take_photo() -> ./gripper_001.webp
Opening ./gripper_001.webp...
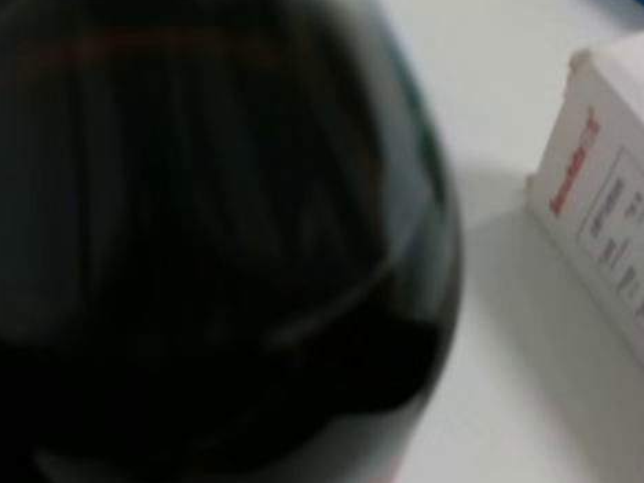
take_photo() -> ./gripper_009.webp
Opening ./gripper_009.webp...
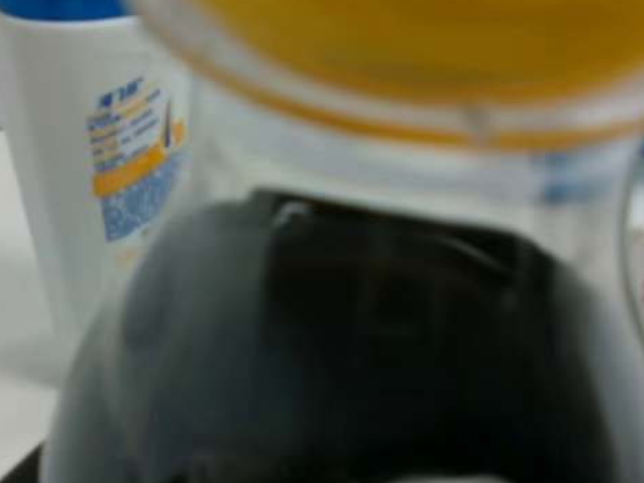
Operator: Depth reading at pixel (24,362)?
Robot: From the lens, pixel (24,362) is about 0.272m away.
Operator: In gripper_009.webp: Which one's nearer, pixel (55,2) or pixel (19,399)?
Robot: For pixel (55,2) versus pixel (19,399), closer to the camera is pixel (55,2).
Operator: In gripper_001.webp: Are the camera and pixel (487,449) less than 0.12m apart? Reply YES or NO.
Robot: NO
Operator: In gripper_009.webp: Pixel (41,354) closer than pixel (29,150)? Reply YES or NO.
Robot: NO
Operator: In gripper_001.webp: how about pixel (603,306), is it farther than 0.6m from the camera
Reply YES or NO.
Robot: NO
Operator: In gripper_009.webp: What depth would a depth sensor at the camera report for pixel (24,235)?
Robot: The photo places pixel (24,235) at a depth of 0.316m.
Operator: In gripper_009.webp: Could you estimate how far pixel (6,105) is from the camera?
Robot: The camera sees pixel (6,105) at a depth of 0.186m.
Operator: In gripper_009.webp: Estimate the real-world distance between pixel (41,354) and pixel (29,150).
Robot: The Euclidean distance from pixel (41,354) to pixel (29,150) measures 0.104m.
